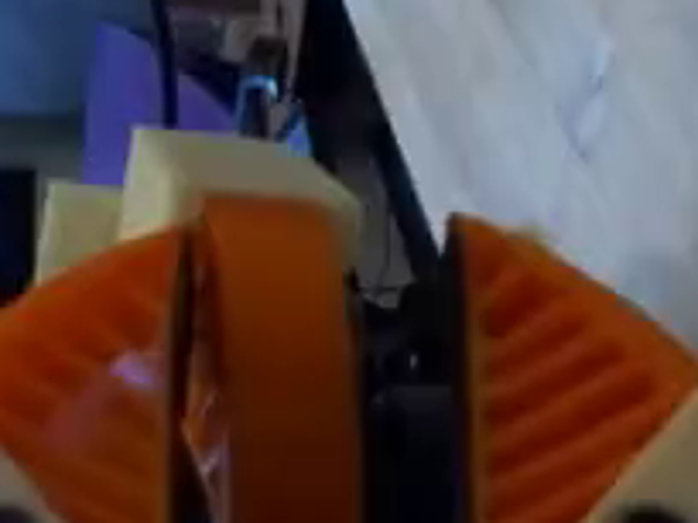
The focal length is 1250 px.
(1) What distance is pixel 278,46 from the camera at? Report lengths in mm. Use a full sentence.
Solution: The scene depth at pixel 278,46 is 1571 millimetres.
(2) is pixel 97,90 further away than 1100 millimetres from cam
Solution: Yes.
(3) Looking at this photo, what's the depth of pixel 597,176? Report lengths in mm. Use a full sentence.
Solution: The photo places pixel 597,176 at a depth of 435 millimetres.
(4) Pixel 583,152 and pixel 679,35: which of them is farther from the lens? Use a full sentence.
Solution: In this photo, of pixel 583,152 and pixel 679,35, the more distant one is pixel 583,152.
